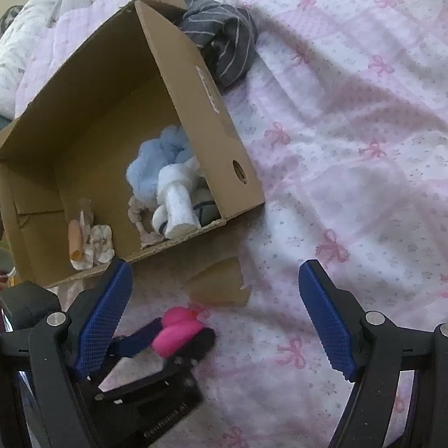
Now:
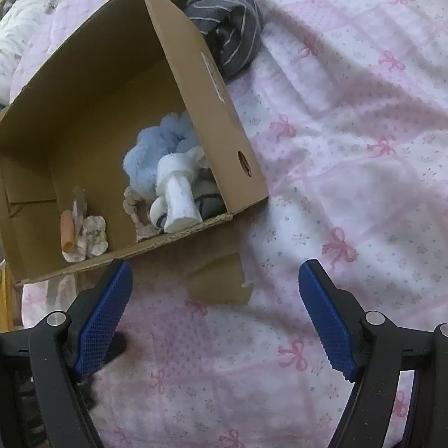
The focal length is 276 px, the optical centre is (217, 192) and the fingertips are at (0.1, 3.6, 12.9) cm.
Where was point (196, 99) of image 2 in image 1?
[190, 112]
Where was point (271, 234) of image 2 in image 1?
[267, 237]
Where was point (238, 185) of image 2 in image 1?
[232, 192]
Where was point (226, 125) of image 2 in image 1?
[220, 136]
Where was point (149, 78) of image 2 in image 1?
[148, 91]
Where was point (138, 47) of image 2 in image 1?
[137, 61]
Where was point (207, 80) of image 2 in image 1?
[202, 93]
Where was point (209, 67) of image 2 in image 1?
[205, 80]
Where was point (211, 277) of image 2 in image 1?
[211, 280]
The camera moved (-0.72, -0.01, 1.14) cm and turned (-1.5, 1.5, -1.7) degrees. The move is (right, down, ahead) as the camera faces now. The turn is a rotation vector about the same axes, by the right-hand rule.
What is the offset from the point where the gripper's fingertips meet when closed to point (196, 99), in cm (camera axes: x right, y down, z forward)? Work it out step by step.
Match in image 1: (190, 112)
Lens distortion: small
Corrected for the turn = (190, 112) rotated by (1.5, -1.5, 1.7) degrees = (185, 103)
Parallax in x = 185 - 196 = -11 px
Pixels from centre = 185 - 217 = -32 px
Depth = (focal length * move right - pixels from centre * move ahead) / parallax = (276 * (-0.72) - (-32) * 1.14) / (-11) = (-198.72 - (-36.48)) / (-11) = -162.24 / (-11) = 14.7 cm
Right of the camera: about -1.2 cm
Down from the camera: about -5.2 cm
Offset = (right, down, depth) - fingertips = (-1.2, -5.2, 14.7) - (0.1, 3.6, 12.9) = (-1.3, -8.8, 1.8) cm
If I closed now, would that point be between the fingertips? no
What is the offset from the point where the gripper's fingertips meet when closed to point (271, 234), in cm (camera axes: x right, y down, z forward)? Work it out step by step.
Match in image 1: (267, 237)
Lens distortion: small
Corrected for the turn = (267, 237) rotated by (1.5, -1.5, 1.7) degrees = (258, 231)
Parallax in x = 258 - 271 = -13 px
Pixels from centre = 258 - 217 = 41 px
Depth = (focal length * move right - pixels from centre * move ahead) / parallax = (276 * (-0.72) - 41 * 1.14) / (-13) = (-198.72 - 46.74) / (-13) = -245.46 / (-13) = 18.9 cm
Right of the camera: about 3.8 cm
Down from the camera: about 3.0 cm
Offset = (right, down, depth) - fingertips = (3.8, 3.0, 18.9) - (0.1, 3.6, 12.9) = (3.7, -0.6, 6.0) cm
If I closed now, would that point be between the fingertips? no
